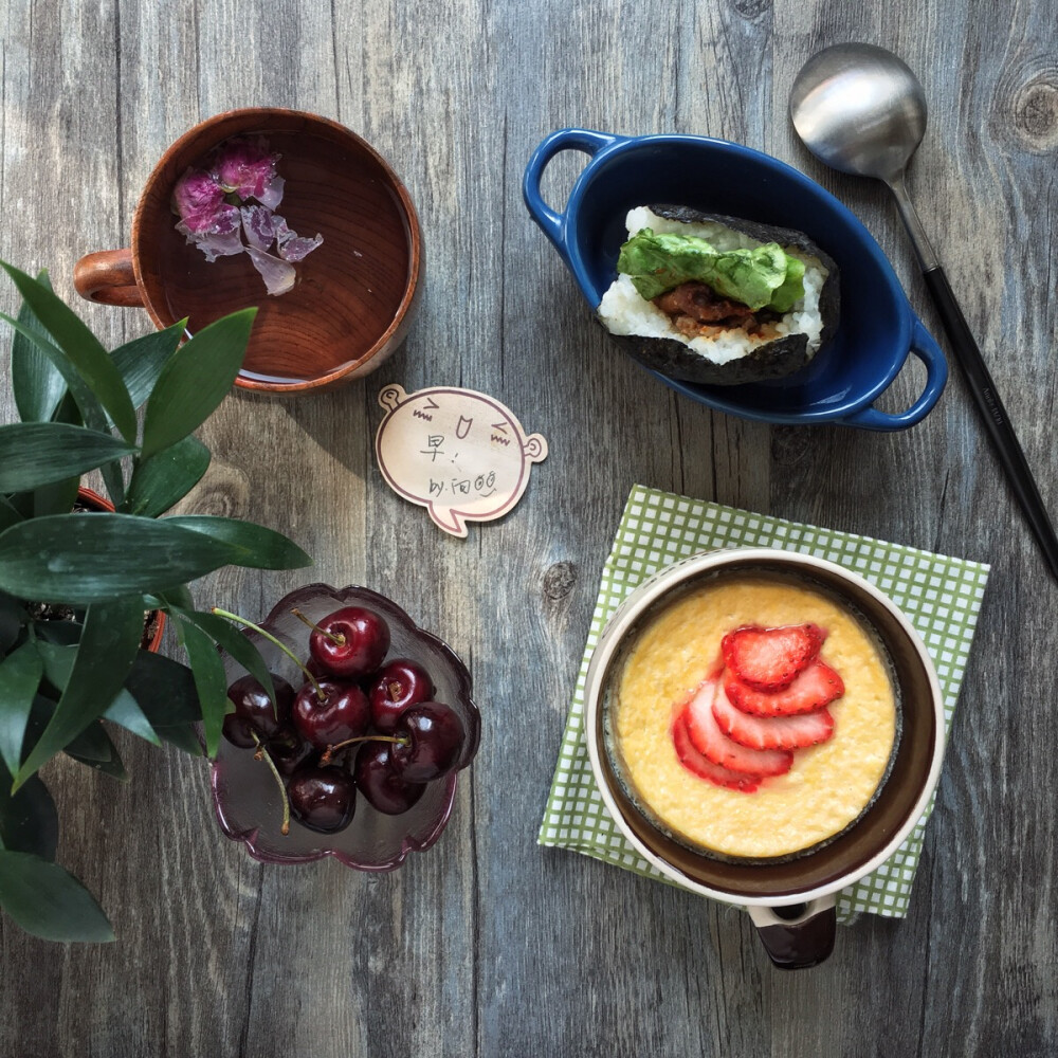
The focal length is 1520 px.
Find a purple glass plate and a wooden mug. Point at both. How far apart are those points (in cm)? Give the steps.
Purple glass plate: pixel (368, 825), depth ≈ 52.2 cm
Wooden mug: pixel (331, 276), depth ≈ 52.8 cm
Gap in the image plane ≈ 19.0 cm
Depth gap = 52.8 - 52.2 = 0.6 cm
Straight-line distance = √(gap in the image plane² + depth gap²) = √(19.0² + 0.6²) = 19.0 cm
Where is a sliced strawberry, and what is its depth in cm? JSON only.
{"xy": [770, 726], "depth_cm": 49.1}
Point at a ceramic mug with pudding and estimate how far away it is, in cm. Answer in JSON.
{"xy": [820, 783], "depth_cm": 49.5}
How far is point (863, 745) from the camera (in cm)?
49.4
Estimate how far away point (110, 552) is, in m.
0.385
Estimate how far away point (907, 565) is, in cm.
53.8
